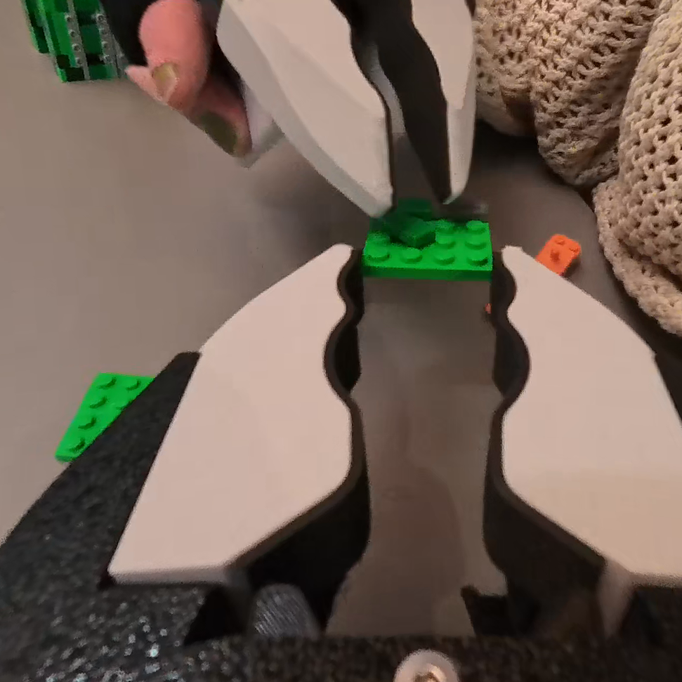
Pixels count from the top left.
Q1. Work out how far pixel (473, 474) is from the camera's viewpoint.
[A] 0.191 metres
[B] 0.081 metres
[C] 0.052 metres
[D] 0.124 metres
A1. A

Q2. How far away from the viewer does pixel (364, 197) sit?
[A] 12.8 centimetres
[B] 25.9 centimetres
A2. A

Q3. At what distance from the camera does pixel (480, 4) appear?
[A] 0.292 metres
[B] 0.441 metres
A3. A

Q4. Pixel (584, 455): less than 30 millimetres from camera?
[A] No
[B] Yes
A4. A

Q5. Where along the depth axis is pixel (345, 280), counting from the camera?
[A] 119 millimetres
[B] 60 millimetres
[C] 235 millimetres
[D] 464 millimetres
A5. A

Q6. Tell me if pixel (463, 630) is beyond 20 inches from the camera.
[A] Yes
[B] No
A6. B

